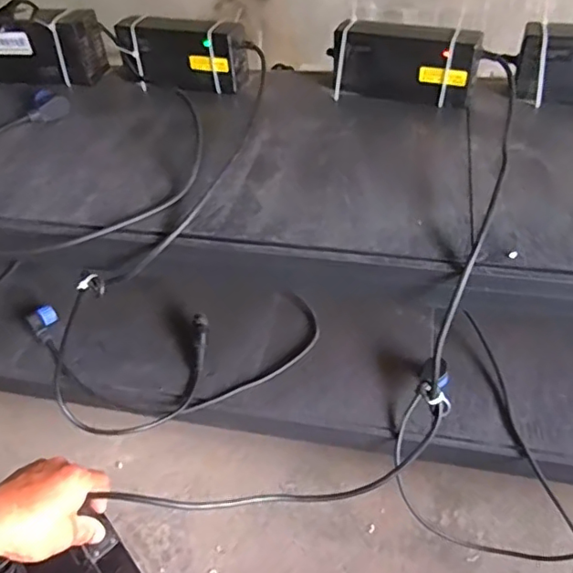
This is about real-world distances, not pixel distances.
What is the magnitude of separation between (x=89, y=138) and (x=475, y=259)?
487 mm

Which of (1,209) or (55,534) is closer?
(55,534)

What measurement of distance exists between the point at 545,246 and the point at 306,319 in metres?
0.40

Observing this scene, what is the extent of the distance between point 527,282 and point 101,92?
62.1 cm

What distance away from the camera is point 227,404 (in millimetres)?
730

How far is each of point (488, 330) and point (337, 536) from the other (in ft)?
1.19

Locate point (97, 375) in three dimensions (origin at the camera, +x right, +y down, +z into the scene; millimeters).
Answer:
(-273, 128, 790)

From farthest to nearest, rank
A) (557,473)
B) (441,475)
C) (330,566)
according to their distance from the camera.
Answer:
(441,475) > (330,566) > (557,473)

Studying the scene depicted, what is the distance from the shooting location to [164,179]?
1.988ft

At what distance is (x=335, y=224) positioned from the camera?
20.90 inches

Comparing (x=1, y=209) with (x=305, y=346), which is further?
(x=305, y=346)

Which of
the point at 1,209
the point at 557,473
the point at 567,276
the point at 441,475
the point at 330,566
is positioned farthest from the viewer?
the point at 441,475

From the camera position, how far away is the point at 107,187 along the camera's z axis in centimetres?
60.4

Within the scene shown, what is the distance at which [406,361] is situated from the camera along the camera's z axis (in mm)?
775

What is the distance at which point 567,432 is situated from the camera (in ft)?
2.23

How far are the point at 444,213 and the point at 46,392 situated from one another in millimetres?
600

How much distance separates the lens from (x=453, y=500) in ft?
2.64

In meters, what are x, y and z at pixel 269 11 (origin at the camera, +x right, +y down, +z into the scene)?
(-0.039, -0.642, 1.278)

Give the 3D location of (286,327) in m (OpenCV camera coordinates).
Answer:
(-0.001, 0.061, 0.823)

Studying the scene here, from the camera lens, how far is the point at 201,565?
2.526 ft

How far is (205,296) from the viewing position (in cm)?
86.2

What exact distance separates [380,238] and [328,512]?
1.546ft

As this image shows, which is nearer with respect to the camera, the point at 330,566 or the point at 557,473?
the point at 557,473
